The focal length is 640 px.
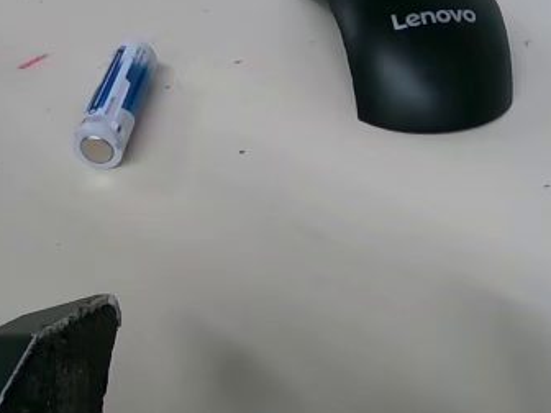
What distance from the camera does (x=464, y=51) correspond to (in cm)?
19.5

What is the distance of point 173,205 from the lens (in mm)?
180

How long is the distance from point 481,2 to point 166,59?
0.10 m

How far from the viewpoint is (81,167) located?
0.19m

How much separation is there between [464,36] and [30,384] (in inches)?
6.62

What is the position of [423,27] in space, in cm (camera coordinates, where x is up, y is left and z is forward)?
(5.3, -4.4, 19.5)

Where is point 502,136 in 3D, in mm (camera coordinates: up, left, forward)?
(22, -72, 206)

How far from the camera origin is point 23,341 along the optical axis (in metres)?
0.07

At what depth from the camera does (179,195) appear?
183 mm

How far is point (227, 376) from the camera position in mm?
136

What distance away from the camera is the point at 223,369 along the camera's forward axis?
0.450 ft

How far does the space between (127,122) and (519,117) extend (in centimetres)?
12.6

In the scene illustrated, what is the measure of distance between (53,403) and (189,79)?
160 millimetres

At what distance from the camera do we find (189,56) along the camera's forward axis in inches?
8.92

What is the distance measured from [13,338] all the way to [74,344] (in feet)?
0.04

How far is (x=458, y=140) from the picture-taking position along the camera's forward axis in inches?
8.13

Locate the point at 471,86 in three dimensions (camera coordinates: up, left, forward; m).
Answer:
(0.035, -0.058, 0.194)
